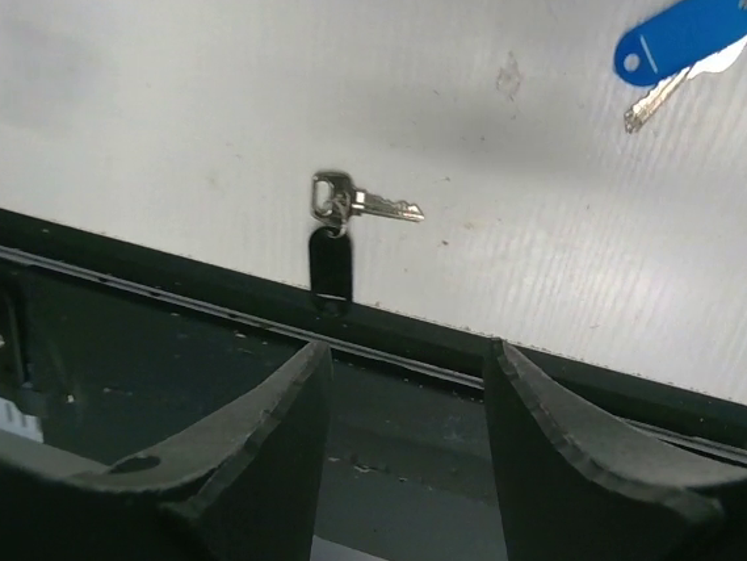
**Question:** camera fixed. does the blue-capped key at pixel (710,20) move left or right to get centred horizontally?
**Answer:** left

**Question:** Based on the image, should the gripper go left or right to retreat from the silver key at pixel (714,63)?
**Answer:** left

